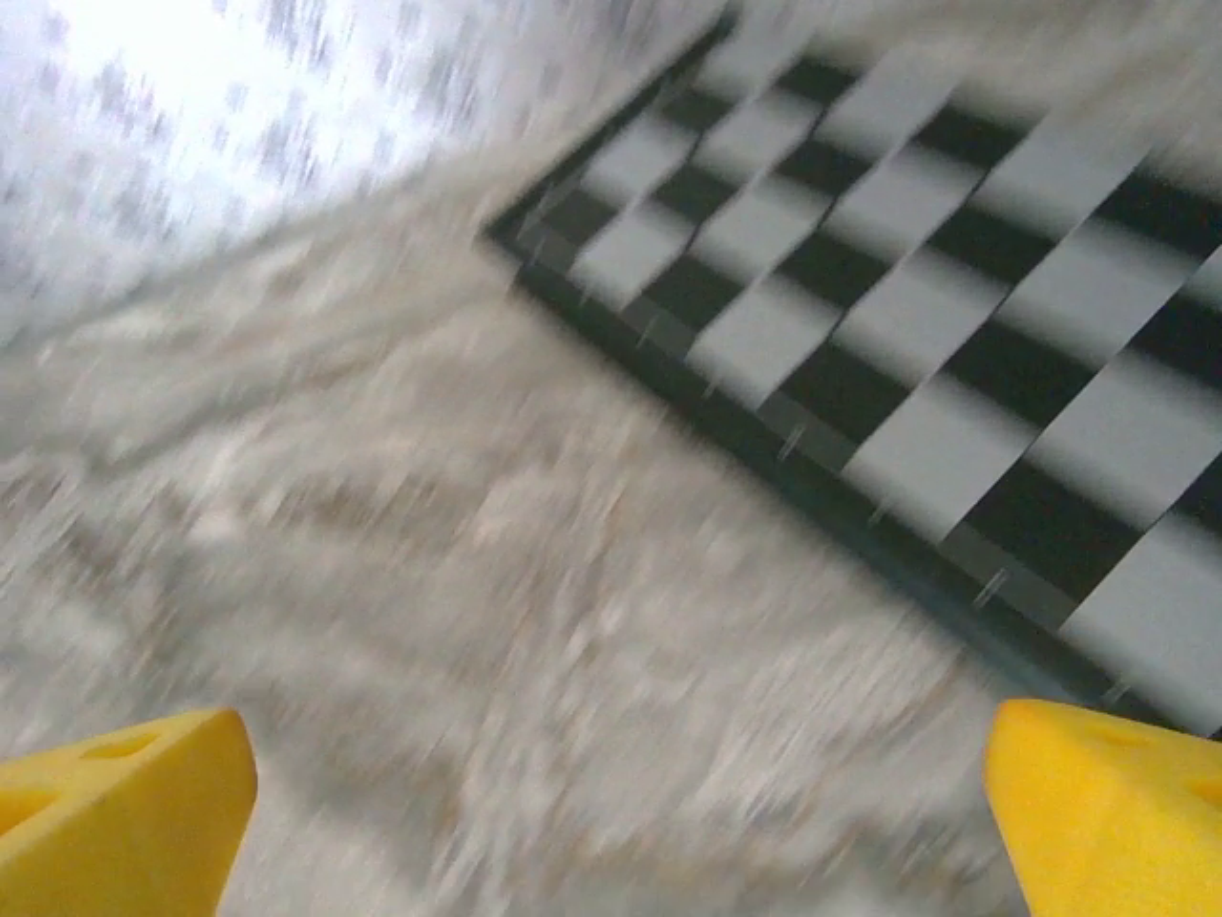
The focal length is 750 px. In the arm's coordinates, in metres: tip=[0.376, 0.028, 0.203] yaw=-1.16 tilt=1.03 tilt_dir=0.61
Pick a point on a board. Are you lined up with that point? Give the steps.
Board: at (917, 344)
Spot straight below the gripper: (802, 850)
Gap right in the image ≈ 0.070 m
Gap up in the image ≈ 0.153 m
Image right, in the arm's axes = (cos(yaw), sin(yaw)) = (cos(-1.16), sin(-1.16)) = (0.399, -0.917)
Image up, in the arm's axes = (-sin(yaw), cos(yaw)) = (0.917, 0.399)
Move = gap right * image right + gap up * image up = 0.070 * (0.399, -0.917) + 0.153 * (0.917, 0.399) = (0.168, -0.003) m
New position = tip + move = (0.376, 0.028) + (0.168, -0.003) = (0.544, 0.025) m
Distance to move = sqrt(0.168^2 + (-0.003)^2) = 0.168 m
Lined up (within 0.02 m)? 0.168 >= 0.02, so no
